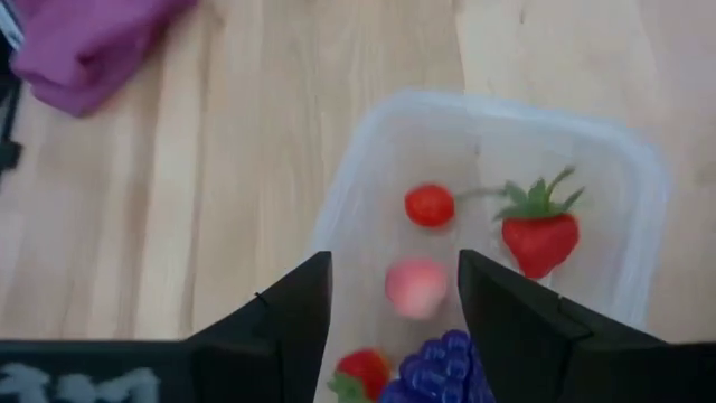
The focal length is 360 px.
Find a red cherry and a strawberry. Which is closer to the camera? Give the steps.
Red cherry: at (431, 204), depth ≈ 18.0 cm
Strawberry: at (539, 236), depth ≈ 15.4 cm
Depths: 15.4 < 18.0
Closer to the camera: strawberry
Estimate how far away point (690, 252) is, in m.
0.16
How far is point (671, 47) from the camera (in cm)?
18.4
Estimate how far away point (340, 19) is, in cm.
25.9
